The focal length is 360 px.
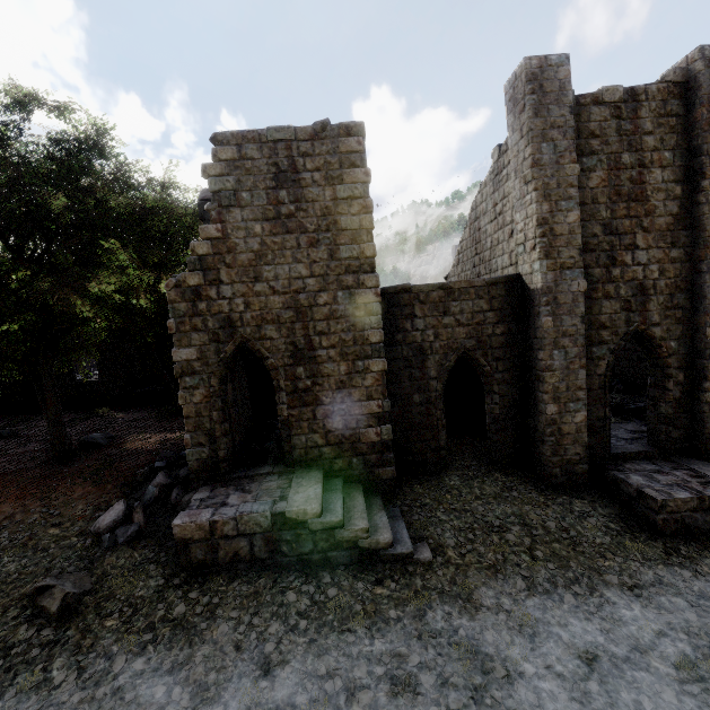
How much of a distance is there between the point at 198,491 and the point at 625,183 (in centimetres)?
1537

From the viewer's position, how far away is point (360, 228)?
10.3 meters

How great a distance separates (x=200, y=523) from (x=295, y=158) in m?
9.72

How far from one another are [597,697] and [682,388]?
9491 millimetres

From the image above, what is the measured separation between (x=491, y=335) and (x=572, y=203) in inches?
175

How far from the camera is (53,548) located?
9184 millimetres

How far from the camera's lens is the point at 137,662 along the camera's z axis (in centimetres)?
664

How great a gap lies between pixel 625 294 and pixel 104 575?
16.1 meters

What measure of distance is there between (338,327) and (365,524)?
5.26 meters

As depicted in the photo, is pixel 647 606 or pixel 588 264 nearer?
pixel 647 606

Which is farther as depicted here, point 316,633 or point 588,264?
point 588,264

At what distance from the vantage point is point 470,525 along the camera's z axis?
9898mm

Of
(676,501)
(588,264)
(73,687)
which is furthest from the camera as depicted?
(588,264)

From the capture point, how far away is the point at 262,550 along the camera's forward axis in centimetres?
858

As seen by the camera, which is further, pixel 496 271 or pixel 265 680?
pixel 496 271

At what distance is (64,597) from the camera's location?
757cm

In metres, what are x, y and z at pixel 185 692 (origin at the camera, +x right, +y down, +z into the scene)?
(-2.90, 5.76, 6.21)

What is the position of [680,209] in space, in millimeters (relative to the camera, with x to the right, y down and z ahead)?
(9881, -4439, 10949)

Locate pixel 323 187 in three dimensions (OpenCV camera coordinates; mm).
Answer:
(-897, -4725, 10170)

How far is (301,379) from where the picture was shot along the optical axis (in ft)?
34.8

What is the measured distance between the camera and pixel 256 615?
751 centimetres

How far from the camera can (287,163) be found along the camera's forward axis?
33.0 ft

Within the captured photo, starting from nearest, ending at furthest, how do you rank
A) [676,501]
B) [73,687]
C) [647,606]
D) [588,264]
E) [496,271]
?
1. [73,687]
2. [647,606]
3. [676,501]
4. [588,264]
5. [496,271]
